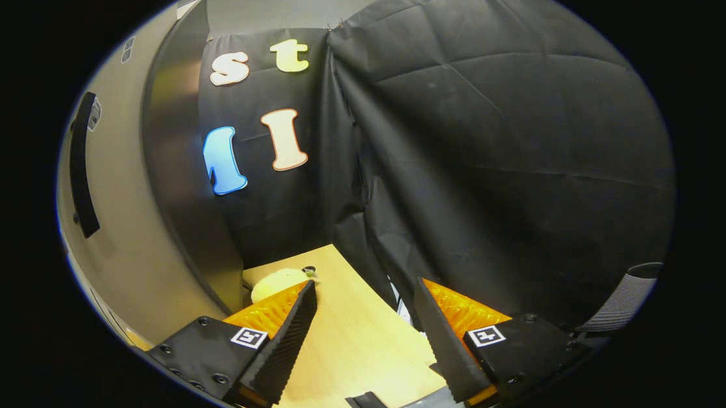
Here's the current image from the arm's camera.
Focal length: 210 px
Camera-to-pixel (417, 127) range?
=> about 24.2 inches
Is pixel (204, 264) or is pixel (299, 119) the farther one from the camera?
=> pixel (299, 119)
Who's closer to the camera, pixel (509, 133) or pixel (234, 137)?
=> pixel (509, 133)
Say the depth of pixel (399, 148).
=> about 28.2 inches
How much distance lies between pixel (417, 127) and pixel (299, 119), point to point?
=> about 21.6 inches
